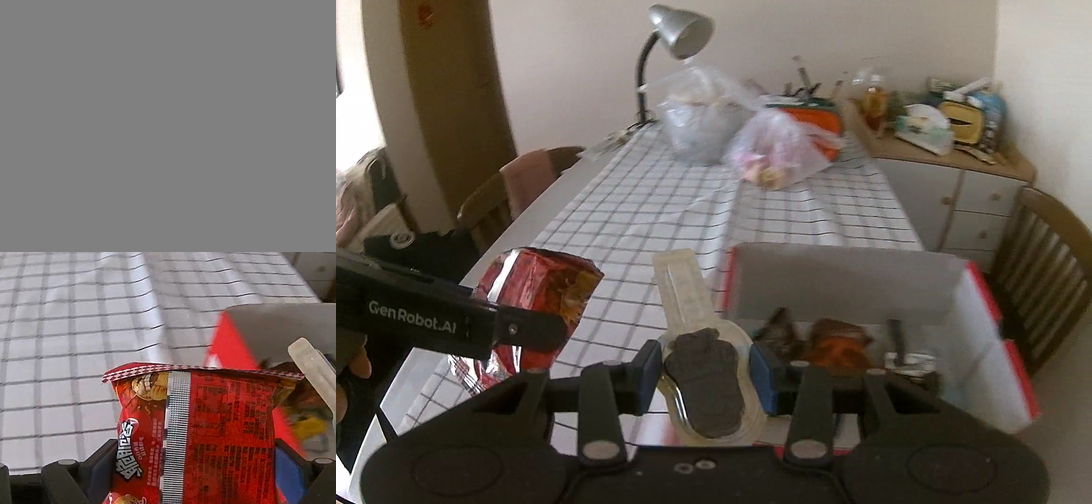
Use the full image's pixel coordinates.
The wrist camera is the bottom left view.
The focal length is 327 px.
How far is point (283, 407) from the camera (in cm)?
37.6
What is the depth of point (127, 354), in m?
0.424
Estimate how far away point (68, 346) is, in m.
0.412
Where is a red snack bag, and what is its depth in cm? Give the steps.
Position in the image: (198, 451)
Edge pixels: (118, 449), (274, 454)
Span in the image = sqrt((274 - 118)^2 + (454 - 449)^2) = 156 px
Real span ≈ 6.6 cm
Depth = focal length * real span / span in the image = 327 * 6.6 / 156 = 13.8 cm
